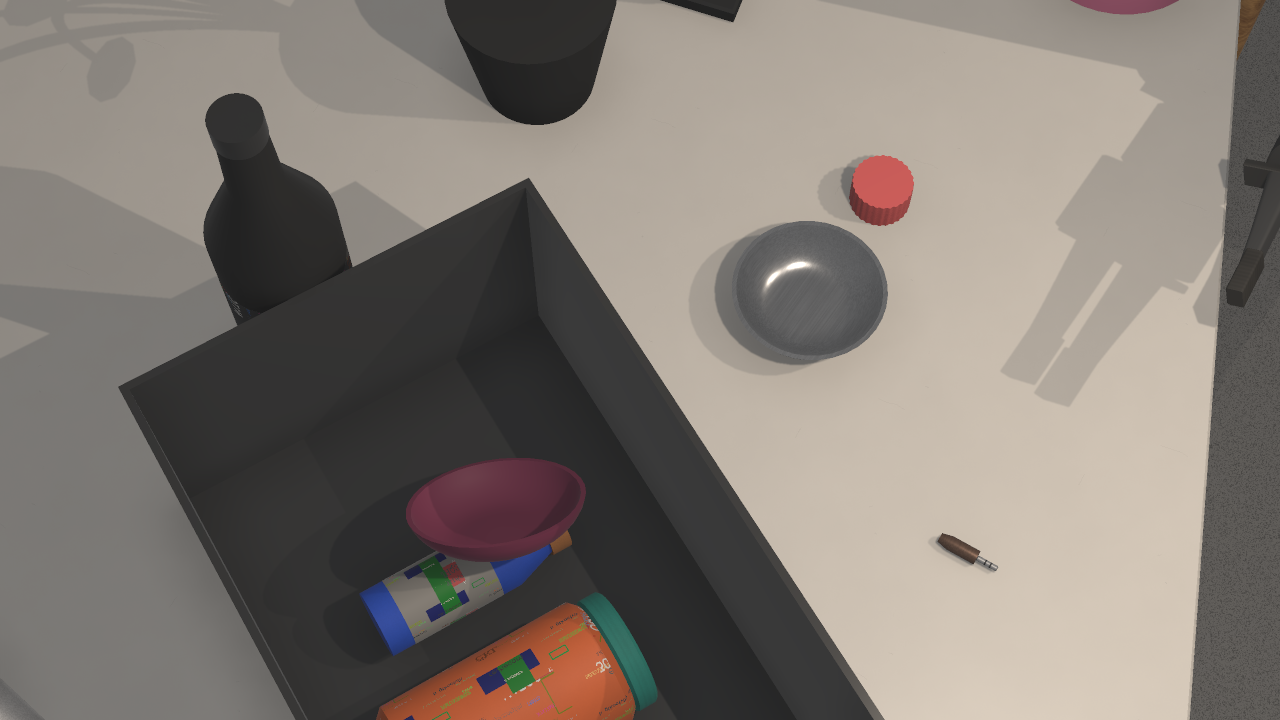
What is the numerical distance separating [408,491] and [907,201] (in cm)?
37.8

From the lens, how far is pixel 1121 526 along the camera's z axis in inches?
50.53

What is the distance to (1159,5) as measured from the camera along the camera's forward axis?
1.436 m

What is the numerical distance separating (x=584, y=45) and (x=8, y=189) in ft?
1.327

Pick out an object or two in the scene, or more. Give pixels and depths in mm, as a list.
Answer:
- bowl (809,290): 1348 mm
- cap (881,190): 1357 mm

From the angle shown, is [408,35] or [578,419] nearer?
[578,419]

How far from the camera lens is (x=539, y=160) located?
1.394m

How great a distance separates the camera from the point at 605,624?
117.5 centimetres

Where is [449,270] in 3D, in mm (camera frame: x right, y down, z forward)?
(-113, -53, 1224)

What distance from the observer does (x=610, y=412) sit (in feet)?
4.216

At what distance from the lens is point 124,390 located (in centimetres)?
113.6

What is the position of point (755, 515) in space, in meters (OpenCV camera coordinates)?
(0.072, 0.097, 1.287)

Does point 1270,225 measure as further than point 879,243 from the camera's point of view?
No

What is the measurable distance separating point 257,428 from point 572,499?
20.0 centimetres

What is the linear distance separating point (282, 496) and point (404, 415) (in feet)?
0.302

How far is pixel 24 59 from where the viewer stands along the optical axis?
142.9cm

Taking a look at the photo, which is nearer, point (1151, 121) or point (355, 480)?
point (355, 480)

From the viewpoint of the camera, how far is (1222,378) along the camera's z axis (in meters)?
2.216
